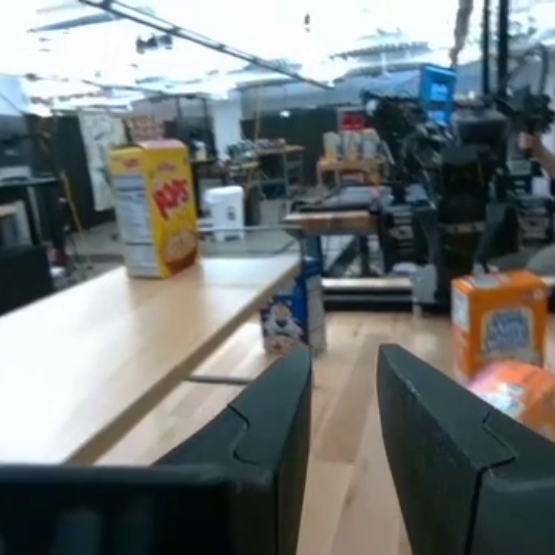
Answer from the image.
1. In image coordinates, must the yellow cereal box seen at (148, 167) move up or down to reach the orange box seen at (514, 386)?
down
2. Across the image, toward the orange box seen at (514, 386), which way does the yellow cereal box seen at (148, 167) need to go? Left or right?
right
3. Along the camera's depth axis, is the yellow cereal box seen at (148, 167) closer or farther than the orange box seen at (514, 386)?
farther
